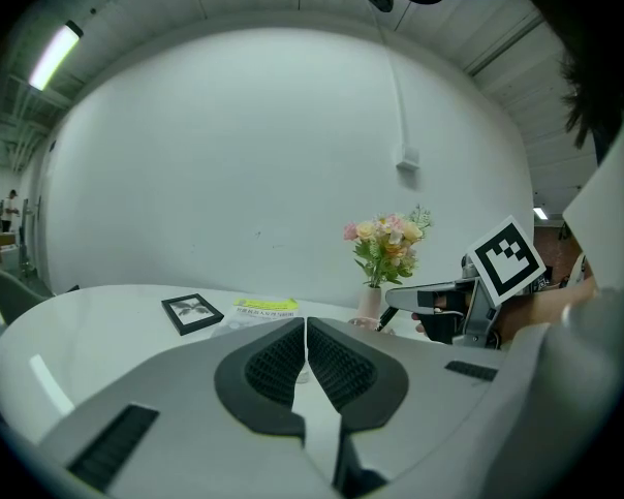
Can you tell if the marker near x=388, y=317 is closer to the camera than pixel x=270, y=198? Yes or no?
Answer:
yes
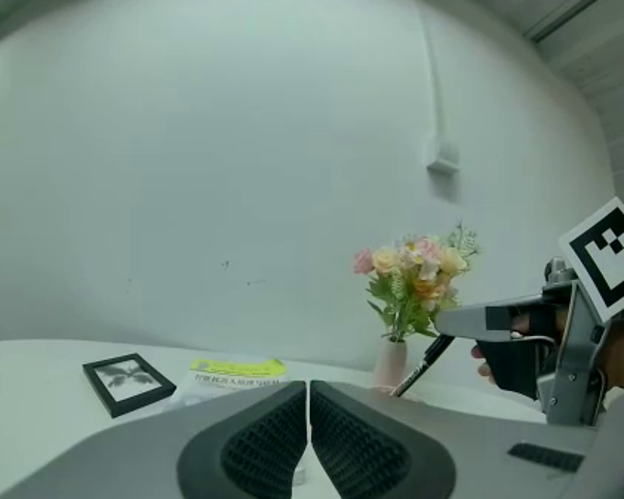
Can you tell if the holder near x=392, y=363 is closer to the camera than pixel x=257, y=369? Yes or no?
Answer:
yes
